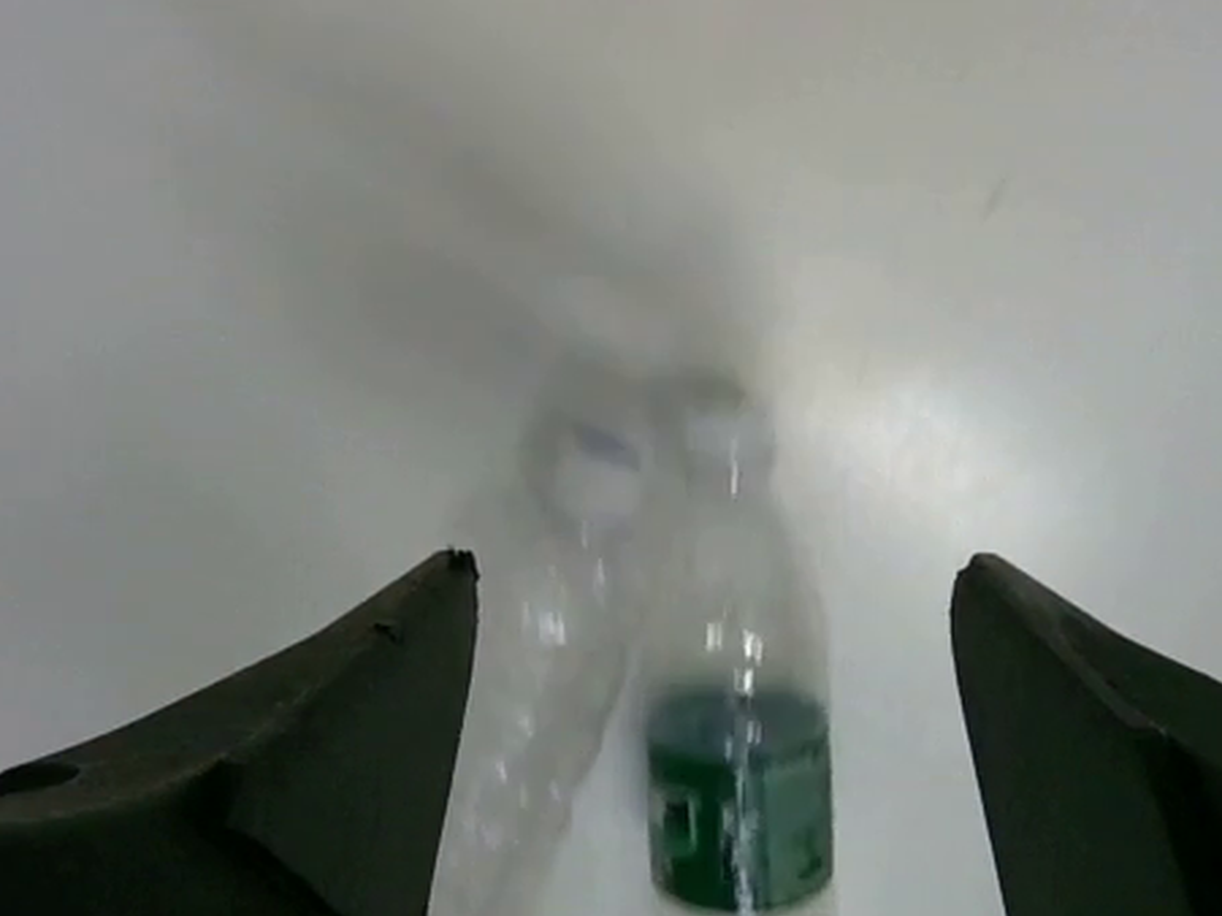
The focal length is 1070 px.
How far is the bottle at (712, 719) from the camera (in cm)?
35.9
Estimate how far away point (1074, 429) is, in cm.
37.2
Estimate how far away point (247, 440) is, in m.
0.360
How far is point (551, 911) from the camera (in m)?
0.394
